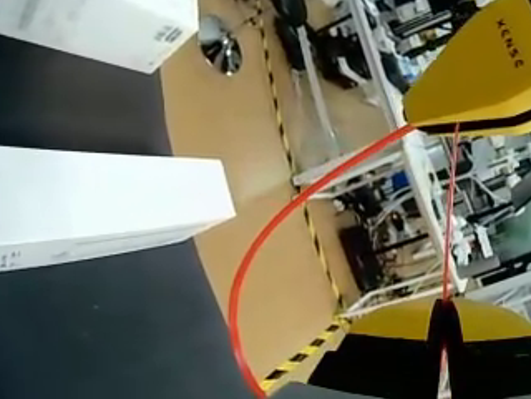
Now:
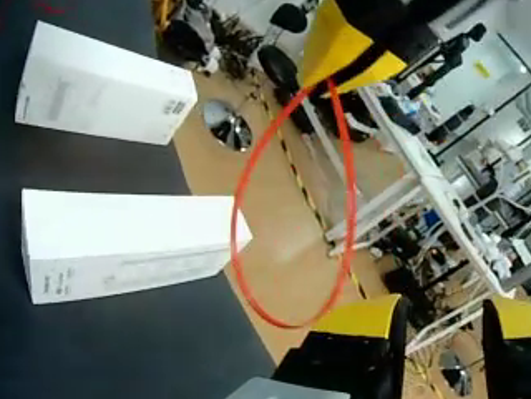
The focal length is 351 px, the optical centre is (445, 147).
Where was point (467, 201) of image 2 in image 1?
[439, 175]
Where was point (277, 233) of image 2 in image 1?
[246, 169]
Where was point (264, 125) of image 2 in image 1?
[256, 52]
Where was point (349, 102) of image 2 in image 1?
[348, 46]
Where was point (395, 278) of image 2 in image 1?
[351, 235]
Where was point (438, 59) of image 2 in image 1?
[446, 26]
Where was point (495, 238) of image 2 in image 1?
[461, 221]
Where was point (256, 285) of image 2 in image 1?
hidden
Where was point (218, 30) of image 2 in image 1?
out of view
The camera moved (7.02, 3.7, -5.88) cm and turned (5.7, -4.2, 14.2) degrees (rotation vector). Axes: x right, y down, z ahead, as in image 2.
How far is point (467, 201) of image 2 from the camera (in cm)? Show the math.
Same point in image 1: (439, 175)
Lens distortion: small
Without the rotation = (439, 175) rotated by (-5.7, 4.2, -14.2) degrees = (476, 208)
Shift in x = 476 - 467 = 9 px, too small to triangulate
Estimated depth ~ 303.0 cm
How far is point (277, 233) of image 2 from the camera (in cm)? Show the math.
Same point in image 1: (246, 169)
Lens distortion: too large to triangulate
Estimated depth ~ 165.2 cm
